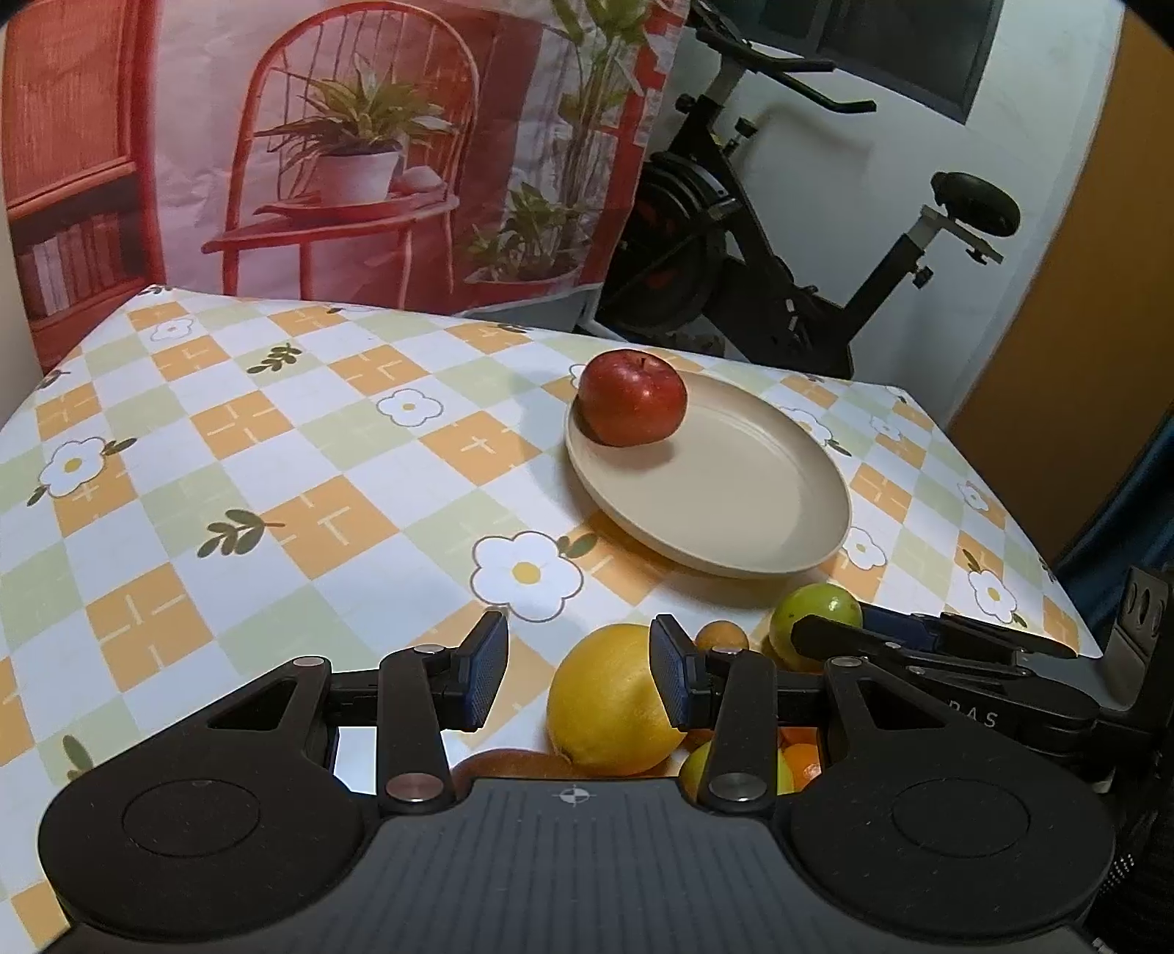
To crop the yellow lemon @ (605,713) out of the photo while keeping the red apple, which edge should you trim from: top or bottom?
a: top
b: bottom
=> b
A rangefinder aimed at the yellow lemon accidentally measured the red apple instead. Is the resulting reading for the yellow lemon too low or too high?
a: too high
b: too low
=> a
